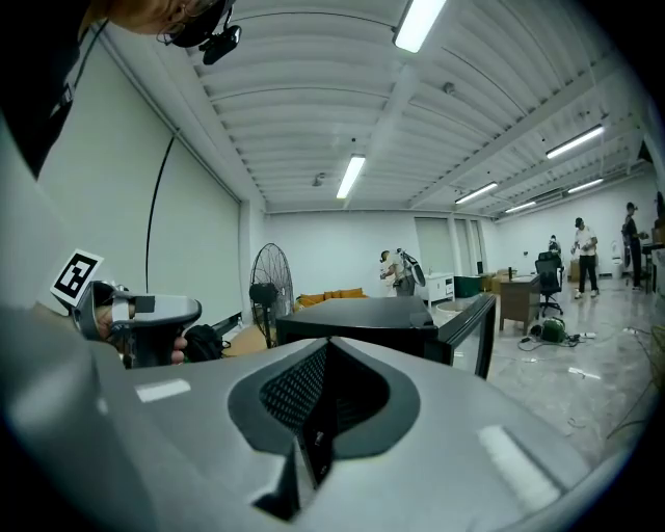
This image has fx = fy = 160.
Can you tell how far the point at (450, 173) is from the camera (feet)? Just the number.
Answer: 8
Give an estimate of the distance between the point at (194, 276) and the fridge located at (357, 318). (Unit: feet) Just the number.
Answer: 6
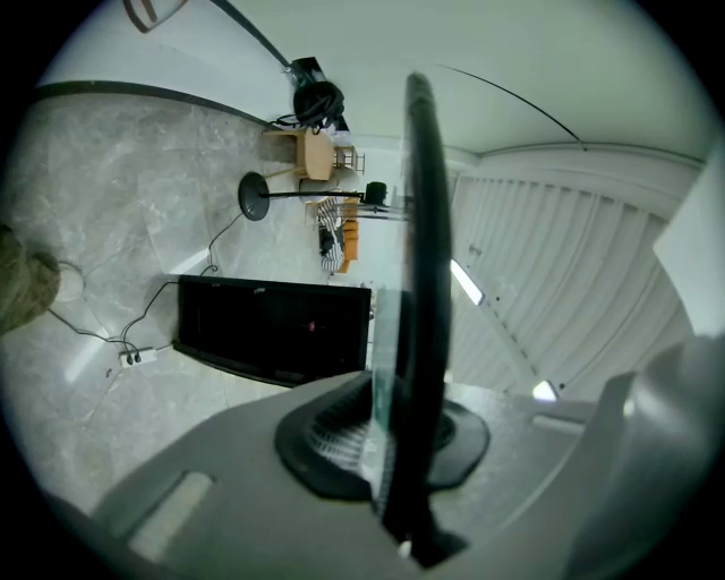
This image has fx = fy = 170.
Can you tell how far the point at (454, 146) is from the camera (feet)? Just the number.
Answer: 6
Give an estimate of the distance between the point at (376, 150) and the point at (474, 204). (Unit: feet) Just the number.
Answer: 6
